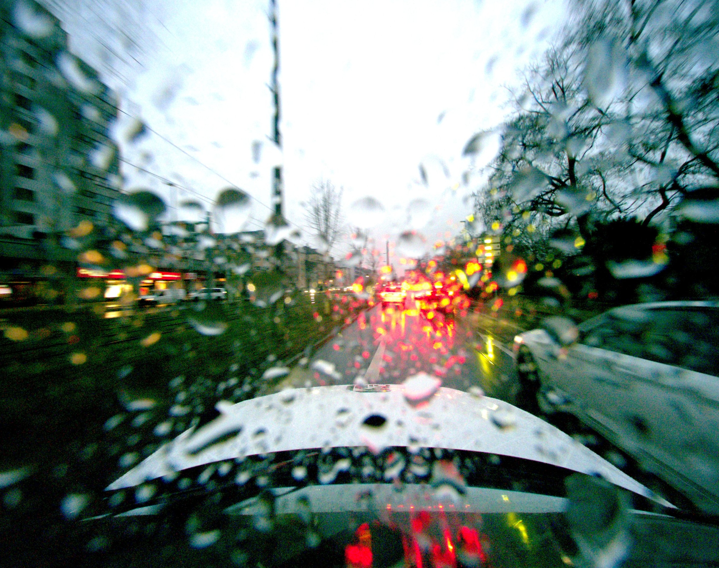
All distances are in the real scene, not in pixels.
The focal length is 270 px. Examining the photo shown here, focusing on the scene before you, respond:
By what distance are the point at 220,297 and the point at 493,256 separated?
3842cm

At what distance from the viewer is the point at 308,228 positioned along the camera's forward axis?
13.1 meters

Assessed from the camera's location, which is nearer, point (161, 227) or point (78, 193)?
point (78, 193)

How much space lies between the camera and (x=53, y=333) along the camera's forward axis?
355 inches

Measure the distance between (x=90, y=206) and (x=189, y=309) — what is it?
1978 cm

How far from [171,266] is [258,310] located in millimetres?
32763

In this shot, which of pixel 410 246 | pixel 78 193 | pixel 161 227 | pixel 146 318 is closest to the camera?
pixel 78 193

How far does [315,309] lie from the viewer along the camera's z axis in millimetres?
16622

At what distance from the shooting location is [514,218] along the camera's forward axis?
71.5 ft

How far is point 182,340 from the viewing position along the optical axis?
7360 millimetres

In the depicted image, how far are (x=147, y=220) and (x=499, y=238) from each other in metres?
29.2

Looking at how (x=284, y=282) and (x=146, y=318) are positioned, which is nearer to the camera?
(x=284, y=282)

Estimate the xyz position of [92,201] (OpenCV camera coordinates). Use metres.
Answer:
(-3.20, -0.94, 3.16)

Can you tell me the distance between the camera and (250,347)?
6227 mm

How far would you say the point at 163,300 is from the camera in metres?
31.6

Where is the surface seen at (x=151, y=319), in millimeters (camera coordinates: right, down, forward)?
(-9961, 1724, 12549)

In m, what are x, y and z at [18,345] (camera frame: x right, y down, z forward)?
(-9.09, 1.64, 7.07)

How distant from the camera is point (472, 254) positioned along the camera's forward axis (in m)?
23.3

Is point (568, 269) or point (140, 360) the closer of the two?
point (140, 360)

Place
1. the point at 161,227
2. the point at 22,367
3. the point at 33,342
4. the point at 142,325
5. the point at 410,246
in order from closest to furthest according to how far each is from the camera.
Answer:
1. the point at 22,367
2. the point at 33,342
3. the point at 142,325
4. the point at 161,227
5. the point at 410,246

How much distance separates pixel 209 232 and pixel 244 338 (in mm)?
17316

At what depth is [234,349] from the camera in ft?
19.9

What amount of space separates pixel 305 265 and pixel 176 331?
118 ft
